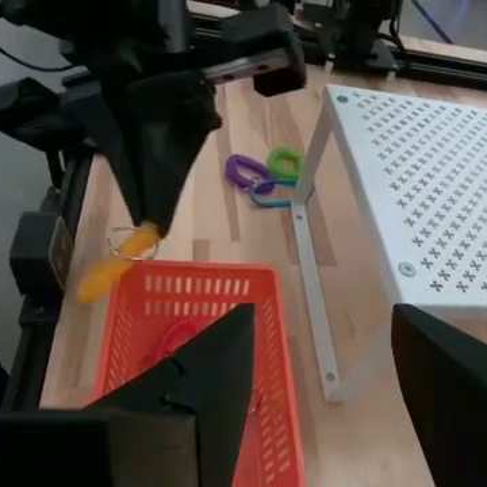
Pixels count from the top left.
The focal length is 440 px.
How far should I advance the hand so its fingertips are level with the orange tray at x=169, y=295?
193 mm
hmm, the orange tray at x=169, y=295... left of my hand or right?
Left
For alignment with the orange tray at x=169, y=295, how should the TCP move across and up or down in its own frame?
Left 94 mm, down 92 mm
